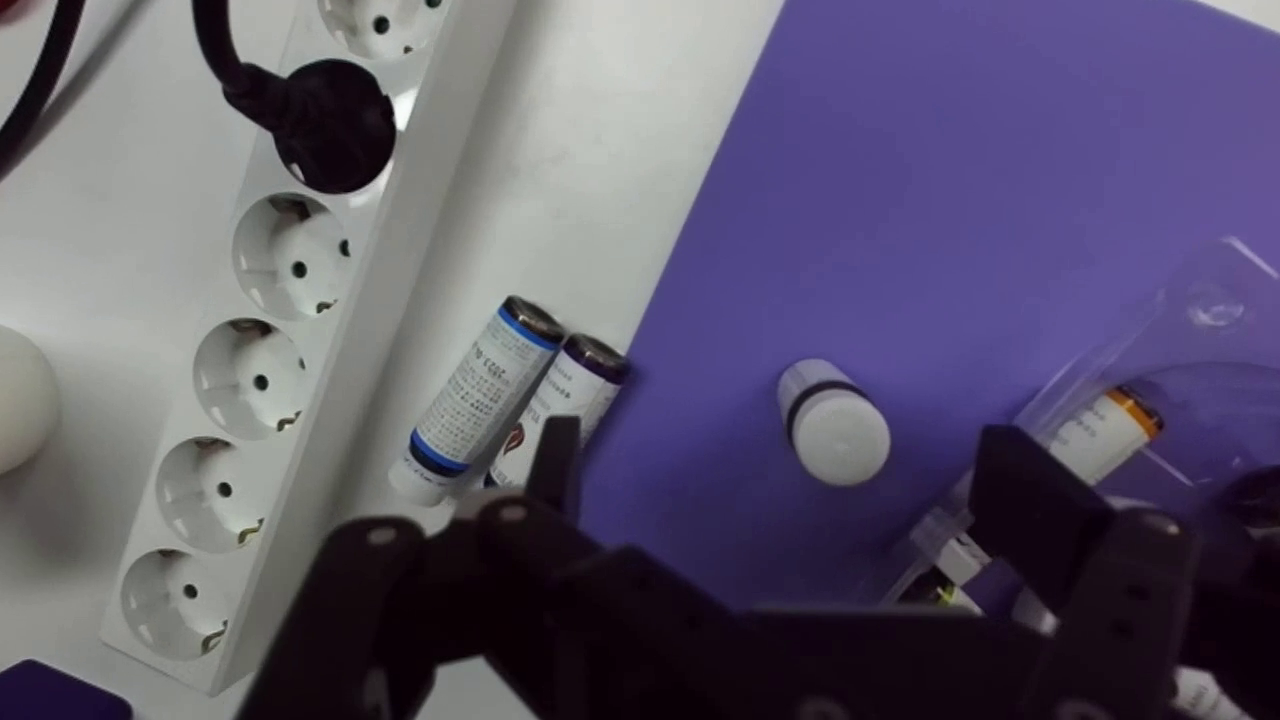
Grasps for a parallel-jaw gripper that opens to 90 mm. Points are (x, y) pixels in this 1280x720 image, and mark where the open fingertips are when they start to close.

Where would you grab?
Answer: [[757, 455], [899, 375]]

